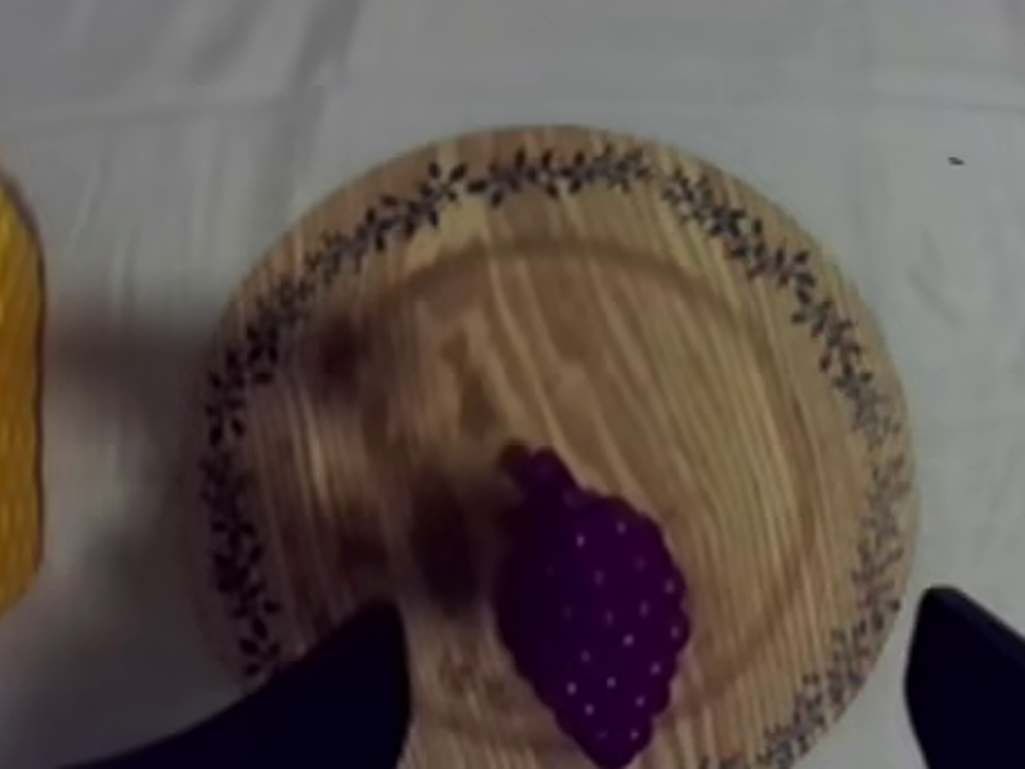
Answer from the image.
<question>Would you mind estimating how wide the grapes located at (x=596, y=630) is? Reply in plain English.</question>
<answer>To fit around the grapes located at (x=596, y=630), the fingers should spread 3.5 inches.</answer>
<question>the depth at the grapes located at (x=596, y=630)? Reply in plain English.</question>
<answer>The camera depth at the grapes located at (x=596, y=630) is 14.2 inches.</answer>
